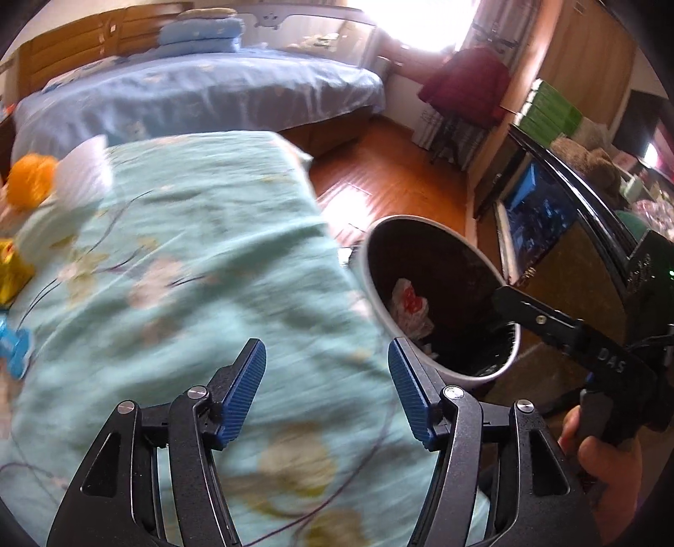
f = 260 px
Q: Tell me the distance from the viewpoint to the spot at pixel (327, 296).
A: Approximately 16.4 cm.
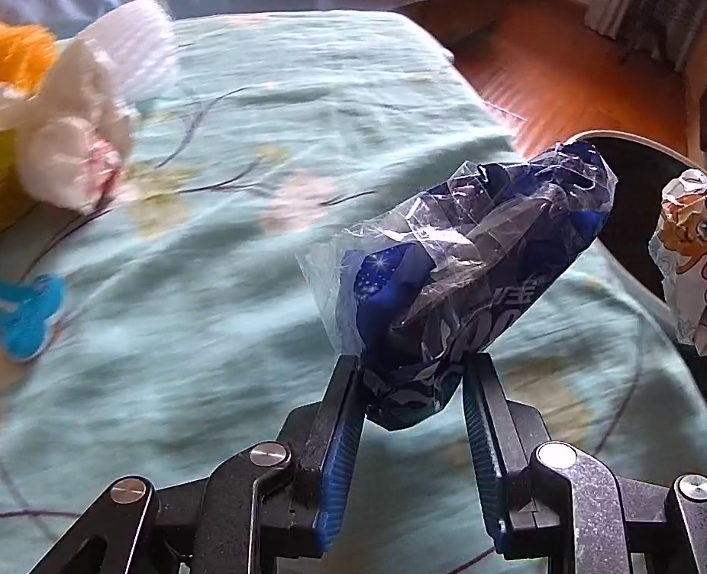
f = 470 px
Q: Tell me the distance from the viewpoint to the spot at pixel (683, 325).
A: Approximately 15.2 cm.
